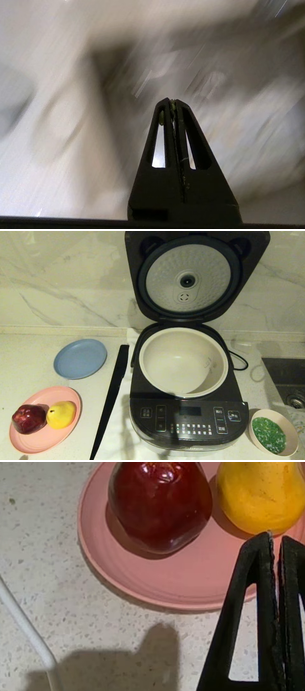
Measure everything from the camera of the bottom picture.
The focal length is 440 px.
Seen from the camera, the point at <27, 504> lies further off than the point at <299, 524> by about 7.0 centimeters.
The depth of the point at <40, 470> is 43.5 centimeters.
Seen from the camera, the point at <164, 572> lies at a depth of 34.9 centimeters.
